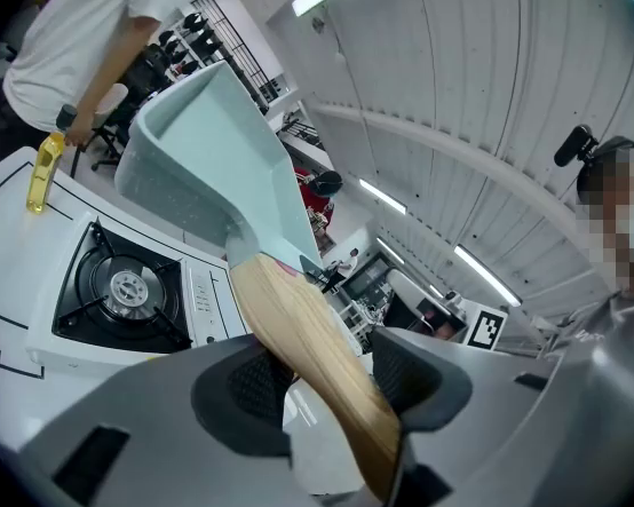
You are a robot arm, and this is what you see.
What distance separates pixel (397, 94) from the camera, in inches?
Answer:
57.6
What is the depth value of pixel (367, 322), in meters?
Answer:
3.225
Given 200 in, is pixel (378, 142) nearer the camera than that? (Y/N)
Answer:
Y
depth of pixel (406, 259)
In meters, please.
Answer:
4.619
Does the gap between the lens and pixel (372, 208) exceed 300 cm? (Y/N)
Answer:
Y
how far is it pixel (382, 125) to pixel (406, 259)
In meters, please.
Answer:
3.761
